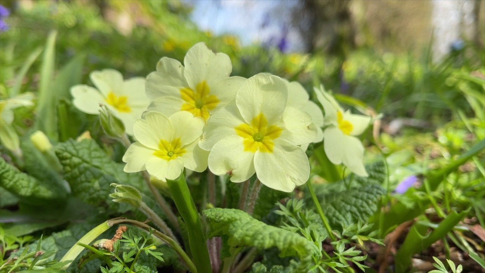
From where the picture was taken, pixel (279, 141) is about 0.108 meters away.
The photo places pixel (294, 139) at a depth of 0.107 meters.
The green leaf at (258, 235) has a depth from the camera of 0.093 meters.
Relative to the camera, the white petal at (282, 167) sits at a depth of 0.106 meters.
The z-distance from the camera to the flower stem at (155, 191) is 0.129 meters.
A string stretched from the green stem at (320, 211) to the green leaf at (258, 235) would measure 0.037 meters.
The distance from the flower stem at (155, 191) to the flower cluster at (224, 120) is 0.039 meters.
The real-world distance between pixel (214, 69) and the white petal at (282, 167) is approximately 0.039 meters.
